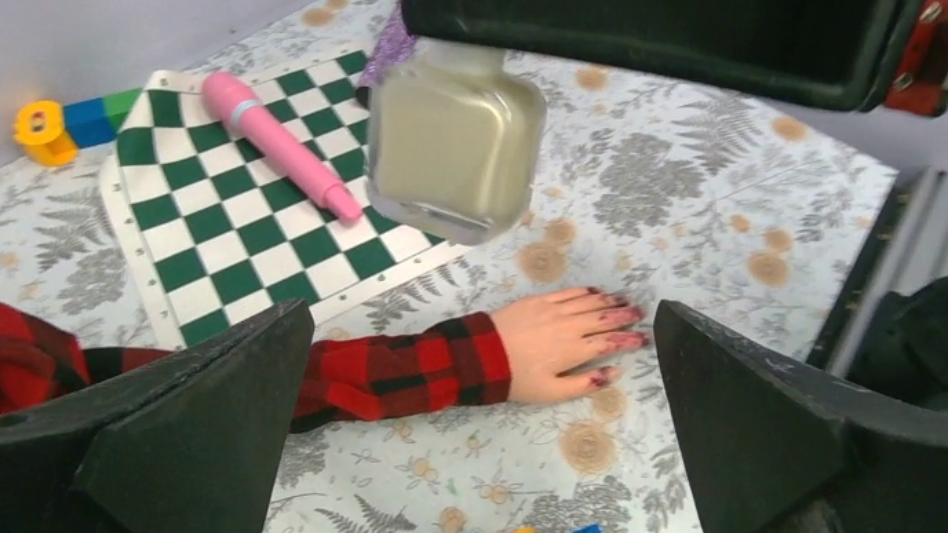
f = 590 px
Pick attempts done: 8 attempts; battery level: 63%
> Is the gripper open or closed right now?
The gripper is open, with its two fingers well apart.
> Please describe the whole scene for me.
A fake-looking hand with dark red stained fingertips and a red and black plaid sleeve lies on a surface with a leaf and flower pattern. Behind it are a green and white checked sheet with a long pink object on it, and some colourful toy-like blocks. A container of something pale yellow and a black object are in view near the top, and two dark gripper fingers show at the sides.
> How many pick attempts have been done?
8 attempts
> Sideways adjustment for the nails near (619, 305)?
Right 0.118 m.
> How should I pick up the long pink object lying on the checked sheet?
Grip it gently around the middle.
